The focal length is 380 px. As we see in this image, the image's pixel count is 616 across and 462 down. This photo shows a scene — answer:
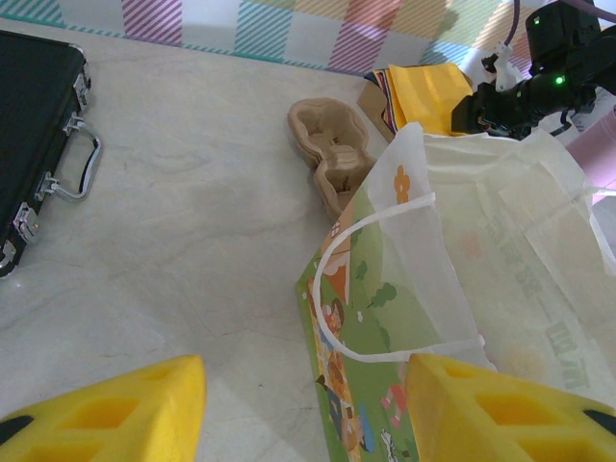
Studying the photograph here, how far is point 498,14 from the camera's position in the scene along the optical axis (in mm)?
667

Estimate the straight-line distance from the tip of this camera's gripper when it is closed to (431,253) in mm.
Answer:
123

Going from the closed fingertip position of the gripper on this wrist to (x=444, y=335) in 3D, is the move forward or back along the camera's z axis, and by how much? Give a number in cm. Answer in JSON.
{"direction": "forward", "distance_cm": 9.6}

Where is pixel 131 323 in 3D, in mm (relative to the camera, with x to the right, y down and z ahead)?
(-170, 91, 374)

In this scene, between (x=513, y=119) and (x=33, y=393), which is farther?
(x=513, y=119)

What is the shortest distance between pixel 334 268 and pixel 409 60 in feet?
1.82

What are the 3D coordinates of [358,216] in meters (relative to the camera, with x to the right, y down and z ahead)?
(0.043, -0.012, 0.289)

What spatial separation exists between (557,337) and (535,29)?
0.41m

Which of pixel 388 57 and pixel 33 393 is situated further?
pixel 388 57

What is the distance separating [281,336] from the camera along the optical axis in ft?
1.34

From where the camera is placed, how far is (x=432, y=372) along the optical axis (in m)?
0.08

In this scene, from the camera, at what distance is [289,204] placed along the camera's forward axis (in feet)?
1.65

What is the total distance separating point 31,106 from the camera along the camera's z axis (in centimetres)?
40.1

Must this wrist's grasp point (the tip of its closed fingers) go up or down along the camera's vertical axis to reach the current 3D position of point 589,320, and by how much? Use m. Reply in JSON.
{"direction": "down", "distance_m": 0.023}

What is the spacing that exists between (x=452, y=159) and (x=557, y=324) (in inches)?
5.52

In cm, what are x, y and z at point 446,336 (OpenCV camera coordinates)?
(7.1, 5.2, 18.7)

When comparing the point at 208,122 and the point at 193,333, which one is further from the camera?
the point at 208,122

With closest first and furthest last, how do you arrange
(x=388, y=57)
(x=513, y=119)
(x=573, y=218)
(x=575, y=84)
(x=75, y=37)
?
(x=573, y=218) < (x=575, y=84) < (x=513, y=119) < (x=75, y=37) < (x=388, y=57)

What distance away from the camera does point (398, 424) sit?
0.821 ft

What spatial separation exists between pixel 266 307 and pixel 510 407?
1.189 ft

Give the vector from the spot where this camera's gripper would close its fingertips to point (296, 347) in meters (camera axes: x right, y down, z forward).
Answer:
(-0.007, 0.089, 0.313)

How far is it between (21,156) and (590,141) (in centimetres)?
75.8

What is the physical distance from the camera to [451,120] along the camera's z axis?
2.015 feet

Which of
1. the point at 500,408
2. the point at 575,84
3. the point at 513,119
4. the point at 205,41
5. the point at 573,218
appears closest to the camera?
the point at 500,408

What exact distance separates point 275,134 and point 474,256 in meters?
0.34

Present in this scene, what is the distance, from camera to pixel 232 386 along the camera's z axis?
14.54 inches

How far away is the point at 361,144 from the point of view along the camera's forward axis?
1.714 ft
